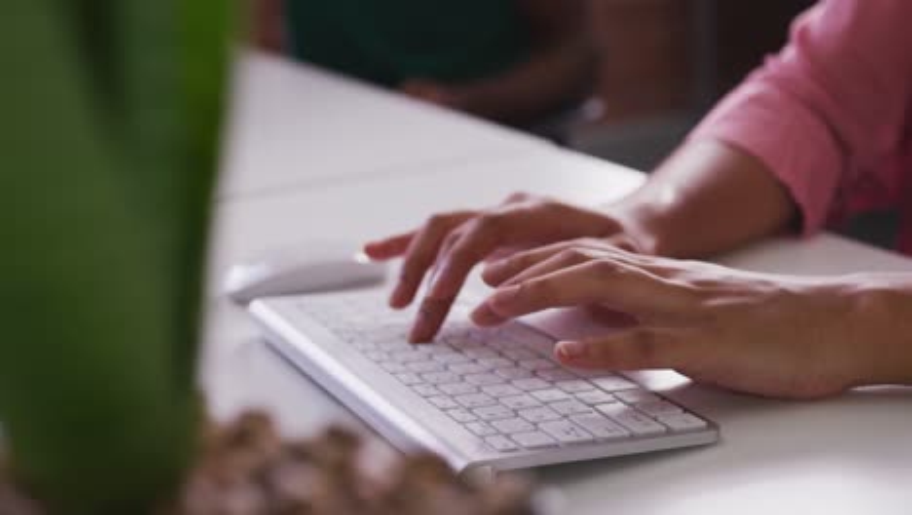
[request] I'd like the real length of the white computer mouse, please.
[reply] 0.3 feet.
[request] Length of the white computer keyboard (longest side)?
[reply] 0.8 feet.
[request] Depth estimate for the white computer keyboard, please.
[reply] 4.0 feet.
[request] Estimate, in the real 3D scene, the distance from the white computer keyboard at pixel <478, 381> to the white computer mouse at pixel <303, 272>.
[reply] 0.8 feet.
